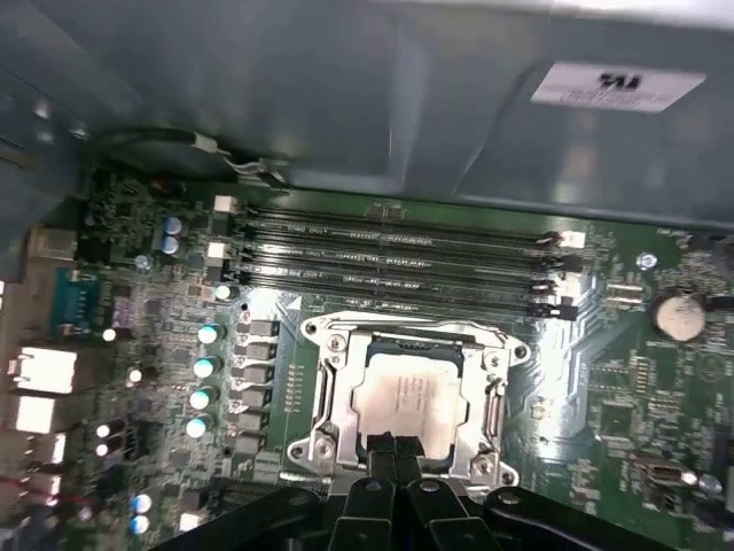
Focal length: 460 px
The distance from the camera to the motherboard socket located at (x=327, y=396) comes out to 20.2cm.
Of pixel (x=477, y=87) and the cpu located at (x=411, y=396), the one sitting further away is the cpu located at (x=411, y=396).
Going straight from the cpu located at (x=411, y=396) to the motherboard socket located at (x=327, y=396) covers 3.7cm.
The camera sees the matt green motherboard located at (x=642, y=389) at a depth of 20.2cm.
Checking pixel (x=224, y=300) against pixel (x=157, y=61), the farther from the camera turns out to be pixel (x=224, y=300).
